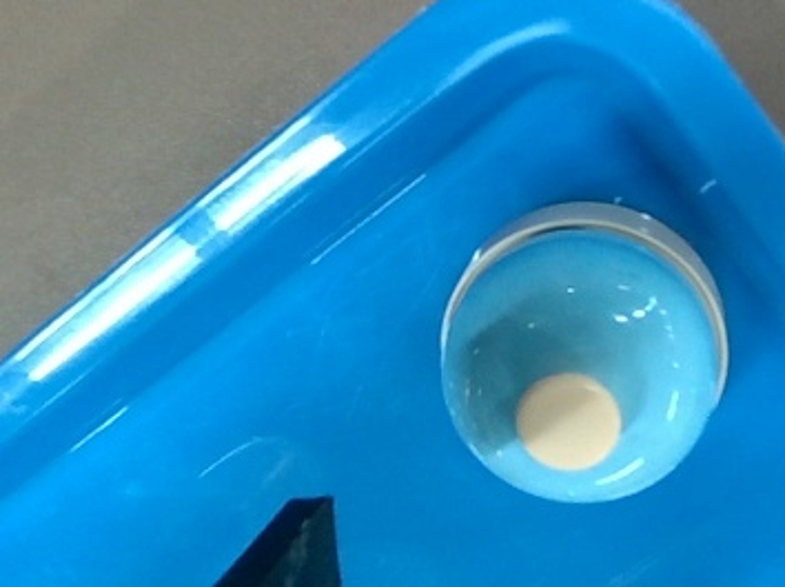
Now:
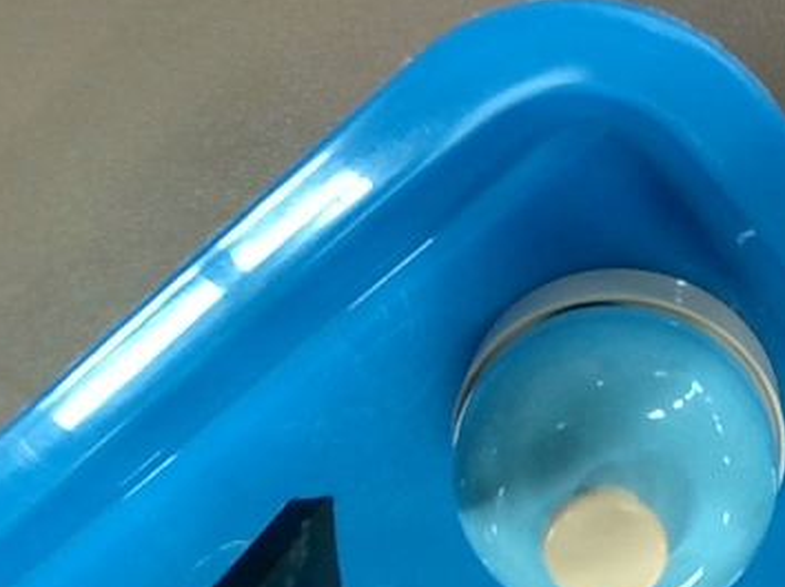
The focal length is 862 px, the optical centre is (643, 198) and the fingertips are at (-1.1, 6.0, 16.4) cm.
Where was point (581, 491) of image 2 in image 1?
[551, 376]
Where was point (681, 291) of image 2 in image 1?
[646, 223]
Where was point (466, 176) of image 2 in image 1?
[463, 116]
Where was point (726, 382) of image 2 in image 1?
[679, 298]
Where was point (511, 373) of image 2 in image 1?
[496, 281]
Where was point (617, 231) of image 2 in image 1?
[594, 169]
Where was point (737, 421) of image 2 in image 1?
[686, 331]
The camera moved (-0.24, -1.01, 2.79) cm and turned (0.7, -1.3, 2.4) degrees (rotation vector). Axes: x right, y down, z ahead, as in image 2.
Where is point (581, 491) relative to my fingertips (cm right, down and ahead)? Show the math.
Same point in image 1: (551, 376)
Lens distortion: small
With the camera's turn undone = (551, 376) rotated by (-0.7, 1.3, -2.4) degrees = (578, 390)
Shift in y = 390 - 491 = -101 px
Pixels from centre = 390 - 198 = 192 px
Depth = (focal length · move down - pixels from centre · move ahead) / shift = (862 · (-1.01) - 192 · 2.79) / (-101) = (-870.62 - 535.68) / (-101) = -1406.3 / (-101) = 13.9 cm
Right of the camera = (x - centre x) · depth / focal length = (581 - 643) · 13.9 / 862 = -1.0 cm
Down from the camera = (y - centre y) · depth / focal length = (491 - 198) · 13.9 / 862 = 4.7 cm
Offset = (right, down, depth) - fingertips = (-1.0, 4.7, 13.9) - (-1.1, 6.0, 16.4) = (0.1, -1.3, -2.5) cm
Between the fingers? maybe
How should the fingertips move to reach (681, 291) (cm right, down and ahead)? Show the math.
Same point in image 1: (646, 223)
Lens distortion: small
With the camera's turn undone = (646, 223) rotated by (-0.7, 1.3, -2.4) degrees = (667, 233)
Shift in y = 233 - 291 = -58 px
Pixels from centre = 233 - 198 = 35 px
Depth = (focal length · move down - pixels from centre · move ahead) / shift = (862 · (-1.01) - 35 · 2.79) / (-58) = (-870.62 - 97.65) / (-58) = -968.27 / (-58) = 16.7 cm
Right of the camera = (x - centre x) · depth / focal length = (681 - 643) · 16.7 / 862 = 0.7 cm
Down from the camera = (y - centre y) · depth / focal length = (291 - 198) · 16.7 / 862 = 1.8 cm
Offset = (right, down, depth) - fingertips = (0.7, 1.8, 16.7) - (-1.1, 6.0, 16.4) = (1.8, -4.2, 0.3) cm
Between the fingers? no
